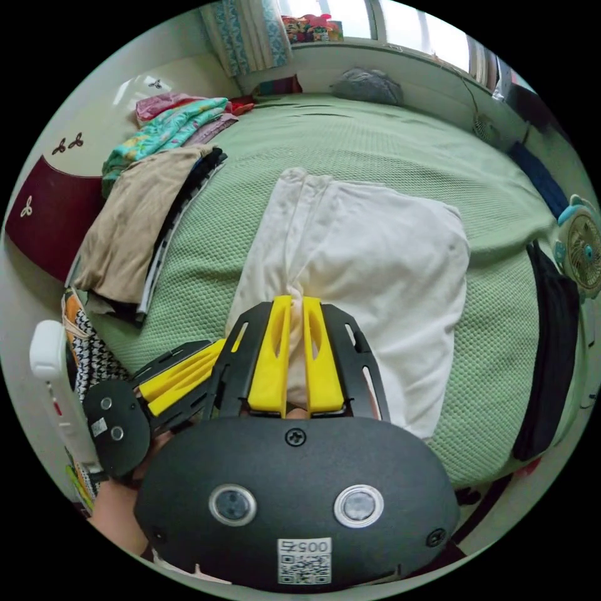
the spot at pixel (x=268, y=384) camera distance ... 2.6 inches
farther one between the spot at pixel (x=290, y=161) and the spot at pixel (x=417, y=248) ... The spot at pixel (x=290, y=161)
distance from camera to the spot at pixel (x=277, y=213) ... 8.3 inches
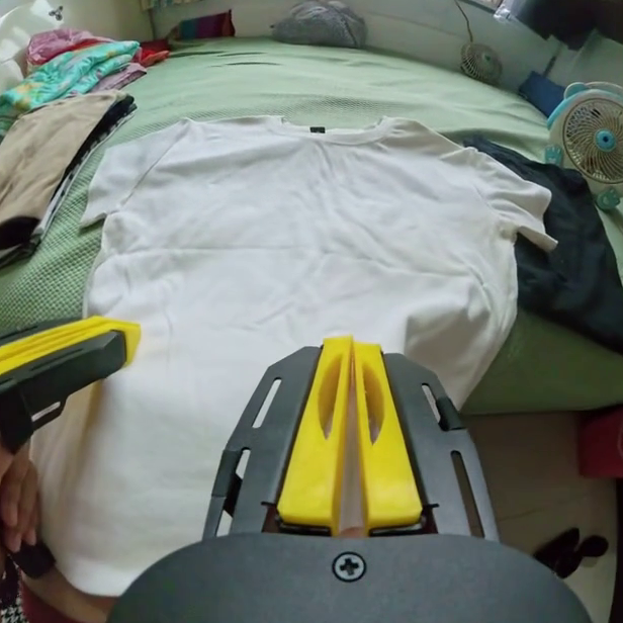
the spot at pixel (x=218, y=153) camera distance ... 14.0 inches
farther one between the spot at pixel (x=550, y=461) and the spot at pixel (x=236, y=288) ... The spot at pixel (x=550, y=461)
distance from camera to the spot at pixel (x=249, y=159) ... 13.7 inches
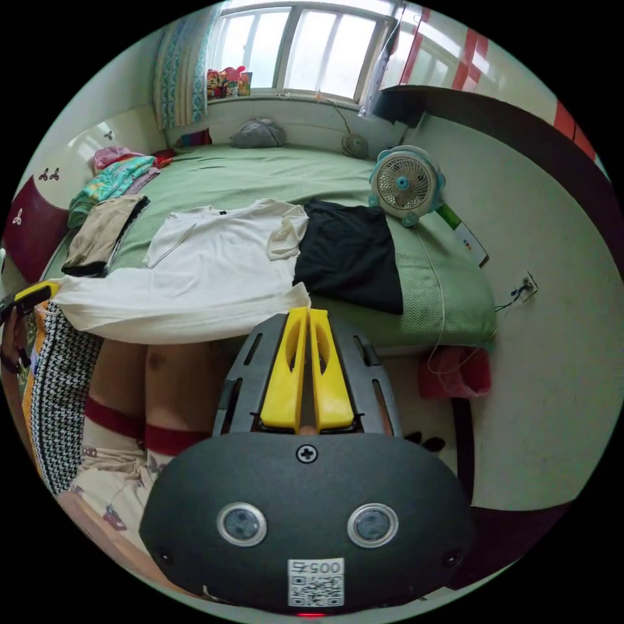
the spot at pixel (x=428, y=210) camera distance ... 20.5 inches
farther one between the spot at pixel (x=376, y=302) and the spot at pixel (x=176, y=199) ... The spot at pixel (x=176, y=199)
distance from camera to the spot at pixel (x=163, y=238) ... 15.9 inches
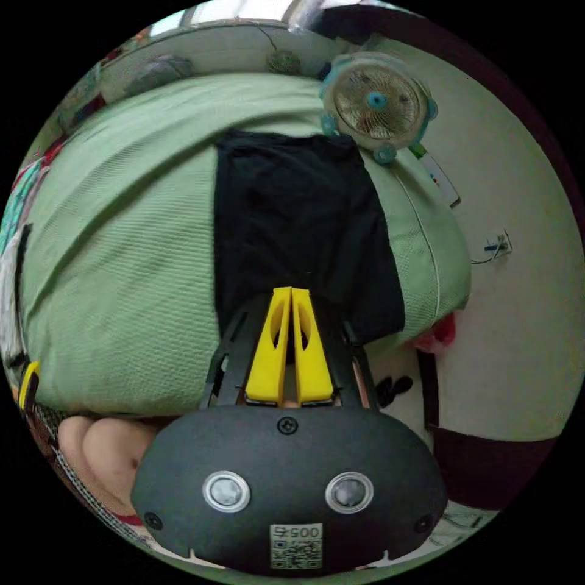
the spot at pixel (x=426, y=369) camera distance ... 32.2 inches
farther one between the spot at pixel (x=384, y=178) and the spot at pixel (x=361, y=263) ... The spot at pixel (x=384, y=178)
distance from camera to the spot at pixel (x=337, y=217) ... 9.1 inches
